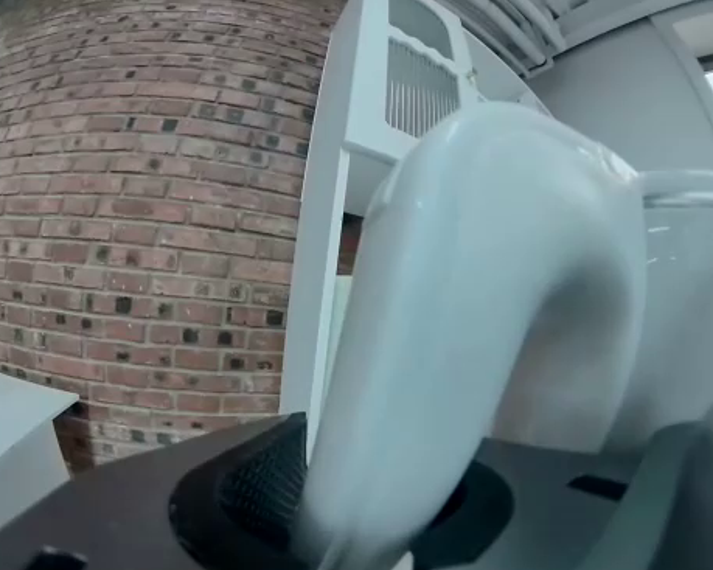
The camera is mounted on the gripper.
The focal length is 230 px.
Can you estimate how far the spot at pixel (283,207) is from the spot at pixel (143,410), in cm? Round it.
Around 68 centimetres.
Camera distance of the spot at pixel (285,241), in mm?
The spot at pixel (285,241) sits about 602 millimetres away.
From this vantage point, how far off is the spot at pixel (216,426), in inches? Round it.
20 inches from the camera.
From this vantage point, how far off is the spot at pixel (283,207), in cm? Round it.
Its depth is about 60 centimetres.
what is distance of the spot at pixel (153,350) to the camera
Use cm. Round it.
Somewhere near 45 centimetres.
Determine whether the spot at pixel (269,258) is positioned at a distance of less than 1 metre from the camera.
Yep
